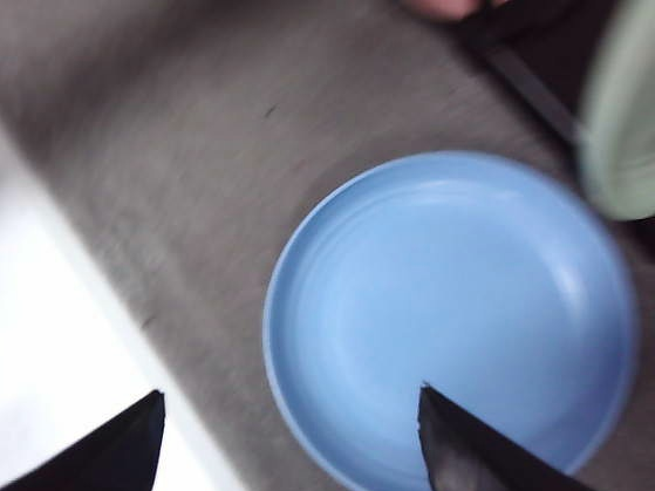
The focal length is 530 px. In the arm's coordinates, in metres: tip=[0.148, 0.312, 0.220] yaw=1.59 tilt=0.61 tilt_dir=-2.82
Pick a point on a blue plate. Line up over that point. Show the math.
Blue plate: at (450, 329)
Going straight down, the gripper lands at: (355, 399)
Gap right in the image: about 0.057 m
Gap up in the image: about 0.042 m
Image right, in the arm's axes = (cos(yaw), sin(yaw)) = (cos(1.59), sin(1.59)) = (-0.019, 1.000)
Image up, in the arm's axes = (-sin(yaw), cos(yaw)) = (-1.000, -0.019)
Move = gap right * image right + gap up * image up = 0.057 * (-0.019, 1.000) + 0.042 * (-1.000, -0.019) = (-0.043, 0.056) m
New position = tip + move = (0.148, 0.312) + (-0.043, 0.056) = (0.105, 0.368) m
Distance to move = sqrt((-0.043)^2 + 0.056^2) = 0.071 m
Lined up to begin with (within 0.02 m)? 0.071 >= 0.02, so no
